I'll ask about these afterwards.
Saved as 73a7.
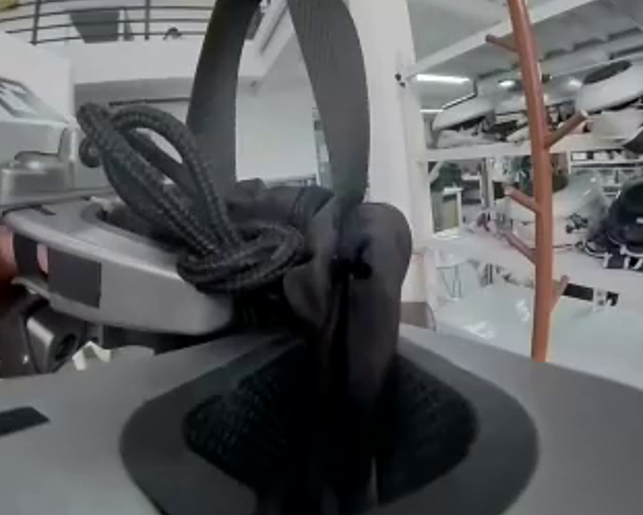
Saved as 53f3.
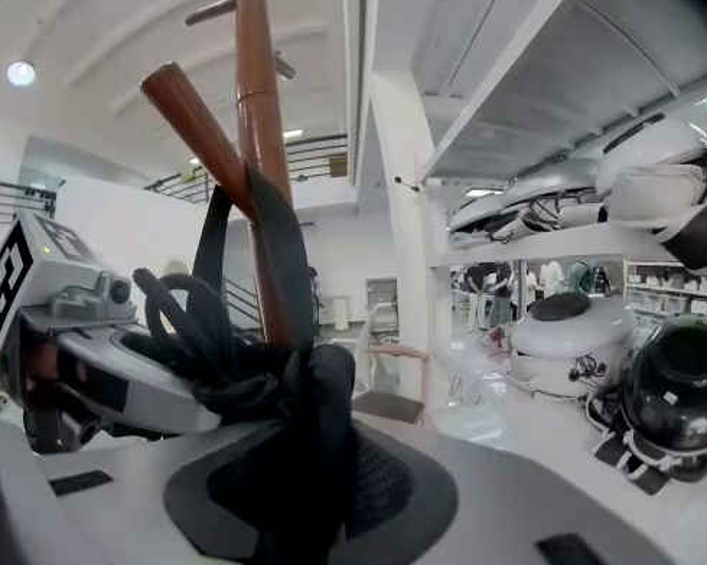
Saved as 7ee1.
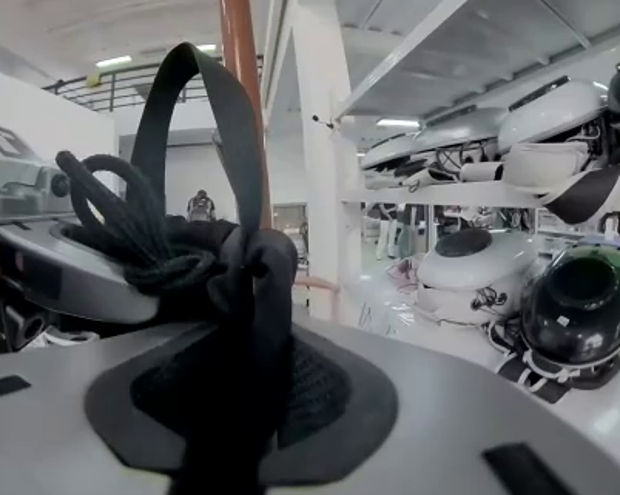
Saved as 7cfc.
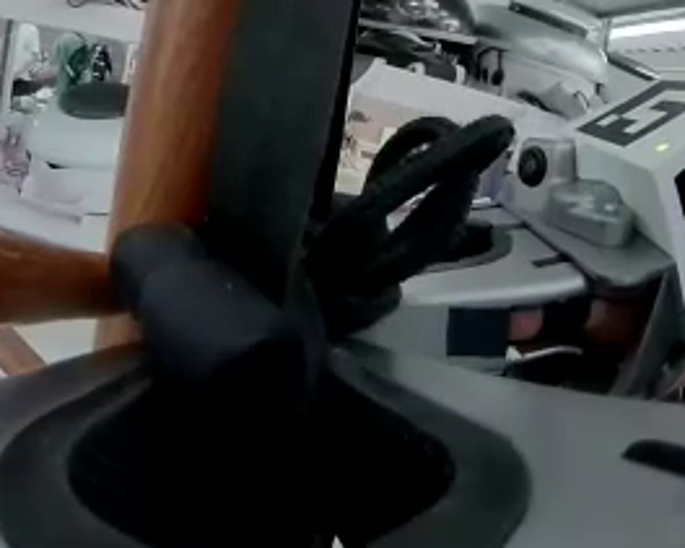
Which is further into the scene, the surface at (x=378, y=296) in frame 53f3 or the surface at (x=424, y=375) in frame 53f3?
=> Probably the surface at (x=378, y=296) in frame 53f3.
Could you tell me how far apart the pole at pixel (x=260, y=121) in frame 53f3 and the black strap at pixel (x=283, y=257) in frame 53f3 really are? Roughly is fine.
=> I get 0.1 m.
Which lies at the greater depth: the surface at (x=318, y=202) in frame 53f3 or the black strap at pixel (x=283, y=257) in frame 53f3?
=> Farther: the surface at (x=318, y=202) in frame 53f3
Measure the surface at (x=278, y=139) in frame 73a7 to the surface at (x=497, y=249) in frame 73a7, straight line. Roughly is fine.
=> ~4.0 m
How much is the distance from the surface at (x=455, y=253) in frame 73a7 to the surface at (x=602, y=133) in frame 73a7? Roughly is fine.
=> About 0.9 m.
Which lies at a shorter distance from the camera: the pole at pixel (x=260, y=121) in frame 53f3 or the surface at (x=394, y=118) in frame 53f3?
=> The closer one is the pole at pixel (x=260, y=121) in frame 53f3.
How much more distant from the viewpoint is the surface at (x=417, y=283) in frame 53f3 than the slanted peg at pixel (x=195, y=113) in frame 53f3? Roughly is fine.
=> by 1.2 m
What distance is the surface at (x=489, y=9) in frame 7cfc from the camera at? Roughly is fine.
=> Roughly 0.8 m from the viewpoint.
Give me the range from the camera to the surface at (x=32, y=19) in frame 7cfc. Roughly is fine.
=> About 0.4 m.
